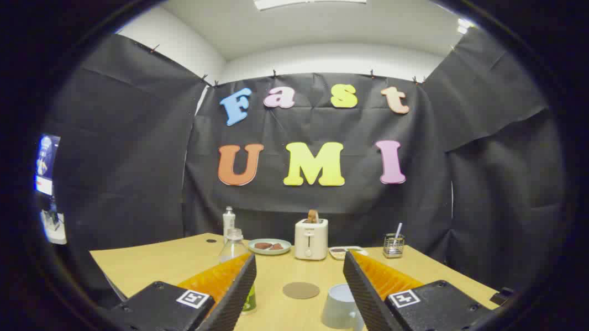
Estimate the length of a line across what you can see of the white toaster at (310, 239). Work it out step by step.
Physical size ≈ 12.9 cm
Edge pixels: (294, 239), (327, 239)
Apparent size = 327 − 294 = 33 px
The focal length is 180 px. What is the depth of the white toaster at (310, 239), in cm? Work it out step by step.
Distance = focal length × physical size / apparent size = 180 × 12.9 / 33 = 70.4 cm
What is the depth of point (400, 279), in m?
0.081
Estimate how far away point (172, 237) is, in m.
0.920
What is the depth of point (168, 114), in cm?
91.5
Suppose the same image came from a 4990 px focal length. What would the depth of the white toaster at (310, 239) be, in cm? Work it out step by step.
Distance = focal length × physical size / apparent size = 4990 × 12.9 / 33 = 1950.6 cm
